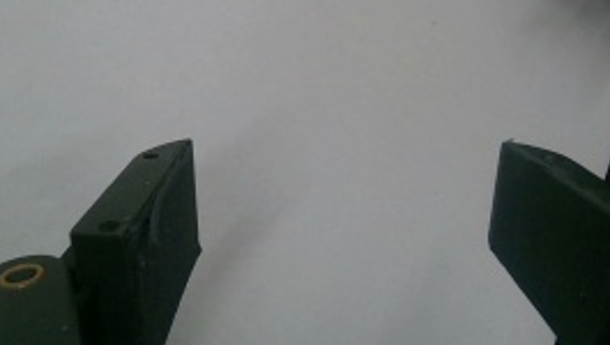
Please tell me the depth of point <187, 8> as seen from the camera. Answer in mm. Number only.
189
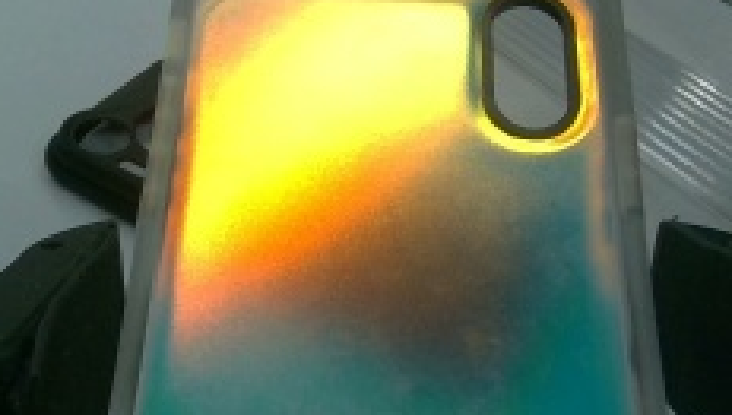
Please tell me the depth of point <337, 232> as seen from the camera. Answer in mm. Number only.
92
